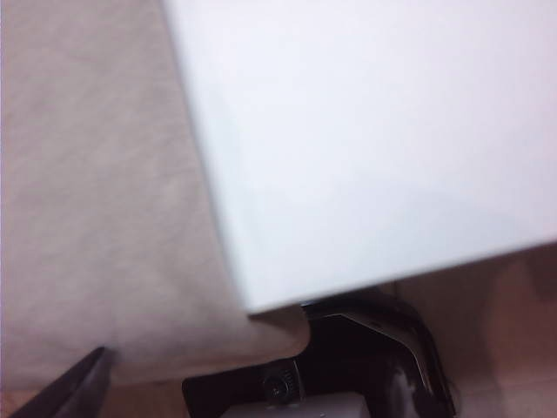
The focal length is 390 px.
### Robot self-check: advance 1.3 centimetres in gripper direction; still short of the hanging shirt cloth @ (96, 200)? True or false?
true

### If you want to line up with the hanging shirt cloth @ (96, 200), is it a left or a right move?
left

